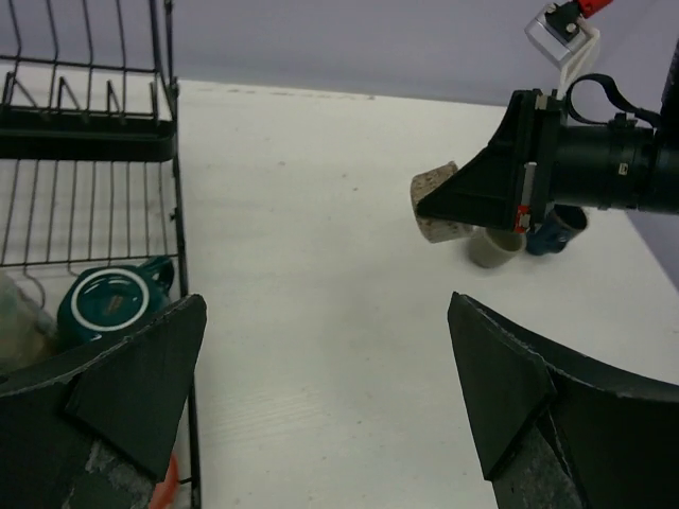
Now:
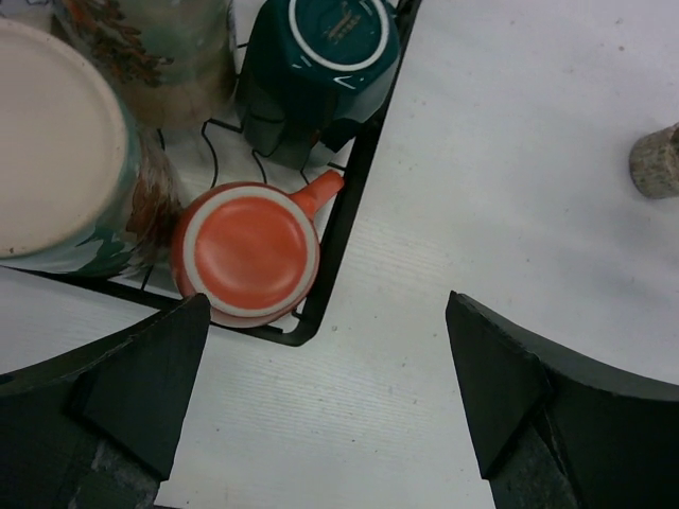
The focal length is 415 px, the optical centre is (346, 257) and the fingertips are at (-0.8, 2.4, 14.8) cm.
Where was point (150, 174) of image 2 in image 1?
out of view
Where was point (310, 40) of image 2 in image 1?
[93, 322]
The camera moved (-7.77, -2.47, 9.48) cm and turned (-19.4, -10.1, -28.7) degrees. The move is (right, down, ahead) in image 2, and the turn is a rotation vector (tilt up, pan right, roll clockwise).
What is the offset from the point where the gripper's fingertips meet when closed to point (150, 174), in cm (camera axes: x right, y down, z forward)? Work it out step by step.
Match in image 1: out of view, so can't triangulate
Depth by eye: about 16.5 cm
Right of the camera = (x - centre x) * depth / focal length = (150 - 346) * 16.5 / 415 = -7.8 cm
Down from the camera = (y - centre y) * depth / focal length = (174 - 257) * 16.5 / 415 = -3.3 cm
Offset = (right, down, depth) - fingertips = (-7.8, -3.3, 16.5) - (-0.8, 2.4, 14.8) = (-7.0, -5.7, 1.7) cm
Would closing now pinch that exact spot? no
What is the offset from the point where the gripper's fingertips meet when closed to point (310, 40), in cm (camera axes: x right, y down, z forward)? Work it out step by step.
Match in image 1: (93, 322)
Lens distortion: small
Corrected for the turn = (93, 322) rotated by (19.4, 10.1, 28.7) degrees = (206, 78)
Disparity in x = 206 - 310 = -104 px
Pixels from centre = 206 - 346 = -140 px
Depth = (focal length * move right - pixels from centre * move ahead) / disparity = (415 * (-7.77) - (-140) * 9.48) / (-104) = (-3224.55 - (-1327.2)) / (-104) = -1897.35 / (-104) = 18.2 cm
Right of the camera = (x - centre x) * depth / focal length = (310 - 346) * 18.2 / 415 = -1.6 cm
Down from the camera = (y - centre y) * depth / focal length = (40 - 257) * 18.2 / 415 = -9.5 cm
Offset = (right, down, depth) - fingertips = (-1.6, -9.5, 18.2) - (-0.8, 2.4, 14.8) = (-0.8, -11.9, 3.4) cm
Would closing now pinch that exact spot? no
